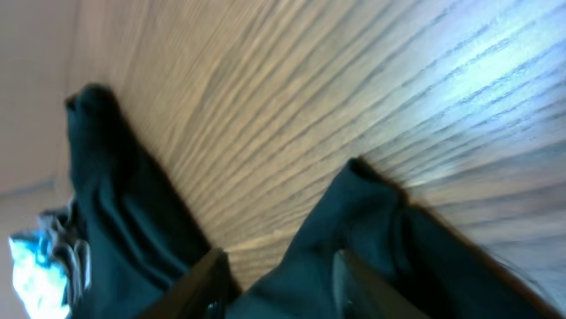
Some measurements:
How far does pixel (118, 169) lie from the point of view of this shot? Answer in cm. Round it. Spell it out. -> Thirty centimetres.
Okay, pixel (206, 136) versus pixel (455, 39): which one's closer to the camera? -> Pixel (455, 39).
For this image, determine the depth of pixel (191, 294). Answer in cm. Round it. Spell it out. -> Six centimetres.
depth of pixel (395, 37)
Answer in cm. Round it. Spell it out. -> Twelve centimetres.
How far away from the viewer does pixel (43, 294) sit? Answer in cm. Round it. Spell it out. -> Fifty-six centimetres.
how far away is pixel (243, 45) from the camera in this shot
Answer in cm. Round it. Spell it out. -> Eighteen centimetres.
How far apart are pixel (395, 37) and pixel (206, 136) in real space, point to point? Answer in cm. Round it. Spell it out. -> Sixteen centimetres.
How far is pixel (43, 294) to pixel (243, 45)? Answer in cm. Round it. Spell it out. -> Sixty-seven centimetres.
